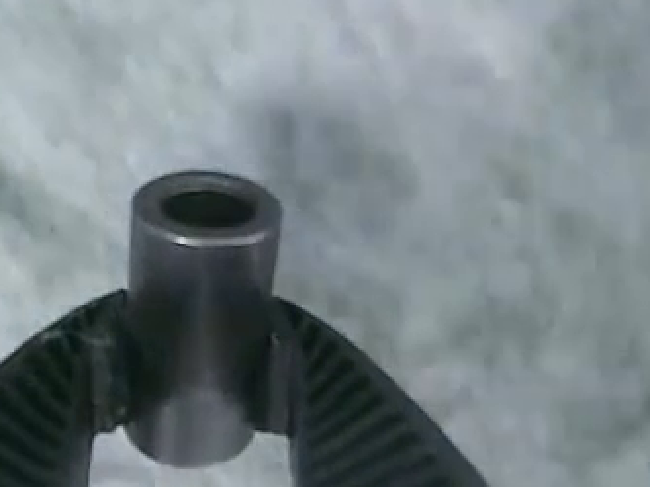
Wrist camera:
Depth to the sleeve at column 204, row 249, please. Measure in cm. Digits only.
10.6

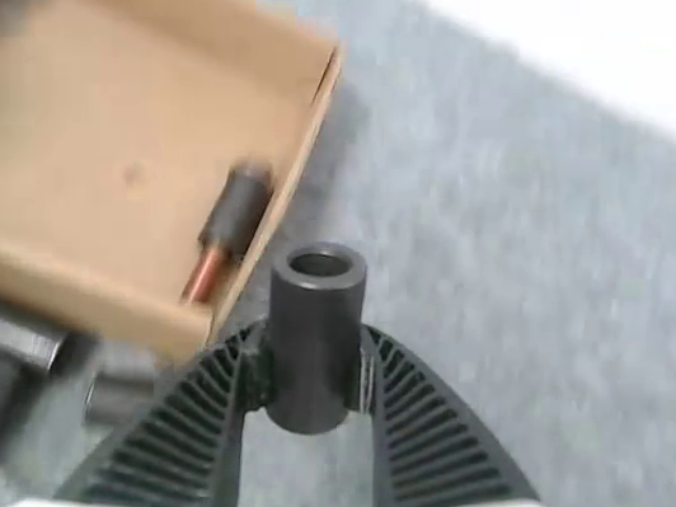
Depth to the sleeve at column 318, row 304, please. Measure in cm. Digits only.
10.7

